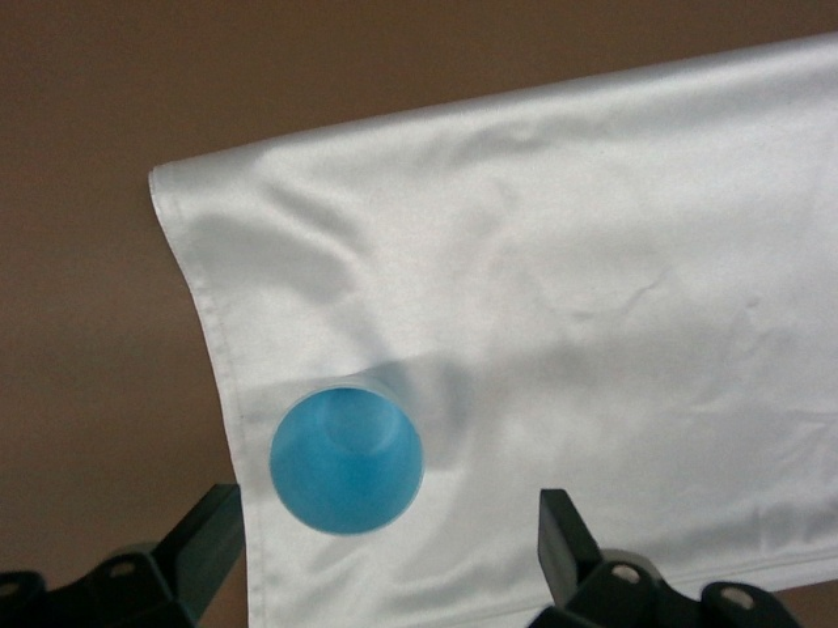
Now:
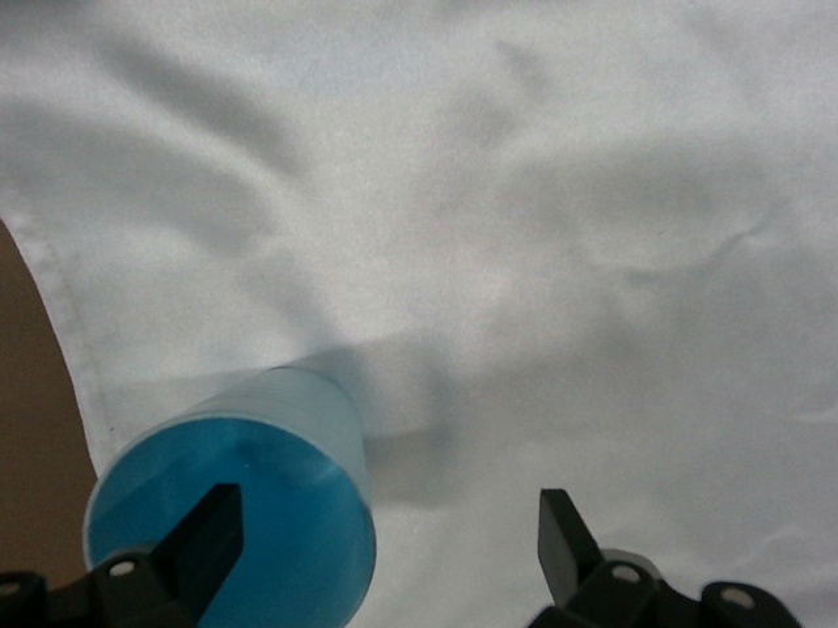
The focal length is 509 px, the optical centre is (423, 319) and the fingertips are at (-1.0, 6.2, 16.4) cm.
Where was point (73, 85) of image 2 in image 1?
[244, 207]
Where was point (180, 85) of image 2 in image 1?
[302, 205]
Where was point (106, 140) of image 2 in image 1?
[258, 236]
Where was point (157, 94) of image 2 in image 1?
[290, 210]
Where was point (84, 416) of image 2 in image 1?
[224, 408]
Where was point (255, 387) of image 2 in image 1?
[336, 388]
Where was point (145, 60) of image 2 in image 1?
[284, 191]
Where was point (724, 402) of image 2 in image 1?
[642, 397]
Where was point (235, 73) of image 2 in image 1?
[332, 196]
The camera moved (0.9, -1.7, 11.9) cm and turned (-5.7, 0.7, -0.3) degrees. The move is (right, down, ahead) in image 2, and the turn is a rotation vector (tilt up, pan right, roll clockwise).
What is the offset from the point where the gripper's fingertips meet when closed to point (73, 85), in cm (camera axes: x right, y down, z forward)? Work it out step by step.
In image 1: (244, 207)
Lens distortion: small
Corrected for the turn = (244, 207) rotated by (5.7, -0.7, 0.3) degrees = (233, 151)
Parallax in x = 233 - 73 = 160 px
Pixels from centre = 233 - 423 = -190 px
Depth = (focal length · move right - pixels from centre · move ahead) / parallax = (509 · 0.9 - (-190) · 11.9) / 160 = (458.1 - (-2261)) / 160 = 2719.1 / 160 = 17.0 cm
Right of the camera = (x - centre x) · depth / focal length = (73 - 423) · 17.0 / 509 = -11.7 cm
Down from the camera = (y - centre y) · depth / focal length = (85 - 319) · 17.0 / 509 = -7.8 cm
From the fingertips = (right, down, depth) - fingertips = (-11.7, -7.8, 17.0) - (-1.0, 6.2, 16.4) = (-10.7, -14.0, 0.6) cm
Between the fingers? no
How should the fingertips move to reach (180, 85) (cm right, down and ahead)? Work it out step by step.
In image 1: (302, 205)
Lens distortion: small
Corrected for the turn = (302, 205) rotated by (5.7, -0.7, 0.3) degrees = (293, 149)
Parallax in x = 293 - 180 = 113 px
Pixels from centre = 293 - 423 = -130 px
Depth = (focal length · move right - pixels from centre · move ahead) / parallax = (509 · 0.9 - (-130) · 11.9) / 113 = (458.1 - (-1547)) / 113 = 2005.1 / 113 = 17.7 cm
Right of the camera ≈ -8.6 cm
Down from the camera ≈ -8.3 cm
From the fingertips = (right, down, depth) - fingertips = (-8.6, -8.3, 17.7) - (-1.0, 6.2, 16.4) = (-7.6, -14.5, 1.3) cm
Between the fingers? no
